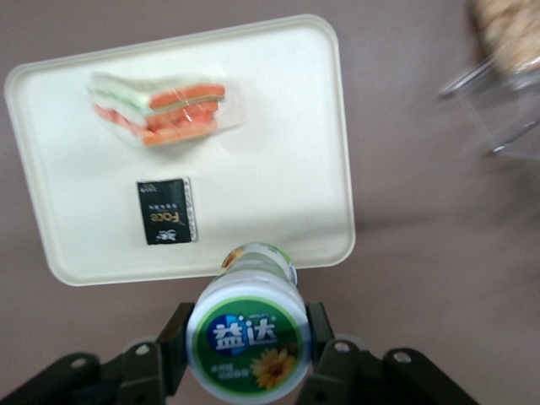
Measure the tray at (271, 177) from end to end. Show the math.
True size ≈ 39.4 cm
Endpoints: (30, 191), (346, 135)
Size in pixels = √((346 − 30)² + (191 − 135)²) = 321 px
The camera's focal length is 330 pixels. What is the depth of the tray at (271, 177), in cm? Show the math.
Depth = focal length × true size ÷ size in pixels = 330 × 39.4 ÷ 321 = 40.5 cm
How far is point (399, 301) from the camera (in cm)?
38.5
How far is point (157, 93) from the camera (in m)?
0.28
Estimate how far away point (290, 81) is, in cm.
35.3
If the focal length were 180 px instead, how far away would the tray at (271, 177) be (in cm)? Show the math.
Depth = focal length × true size ÷ size in pixels = 180 × 39.4 ÷ 321 = 22.1 cm
